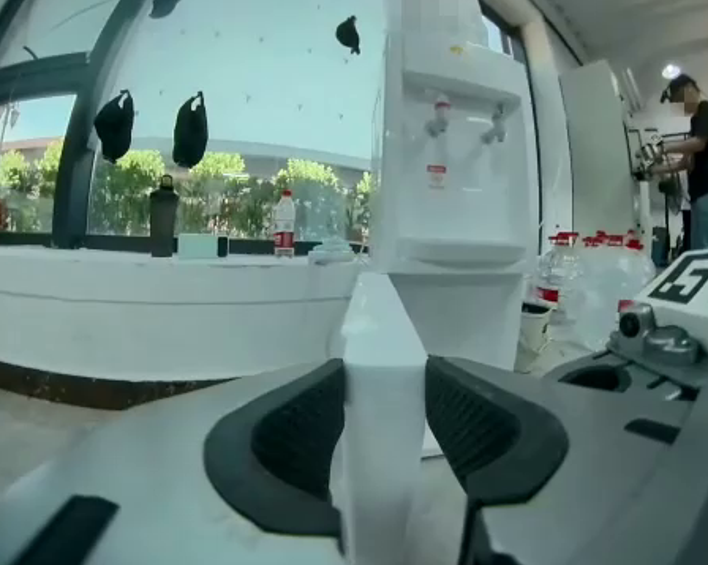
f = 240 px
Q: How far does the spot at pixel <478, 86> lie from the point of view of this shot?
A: 30.0 cm.
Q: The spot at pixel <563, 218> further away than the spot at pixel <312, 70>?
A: Yes.
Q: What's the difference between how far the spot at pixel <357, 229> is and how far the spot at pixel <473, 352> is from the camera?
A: 59.4 cm.
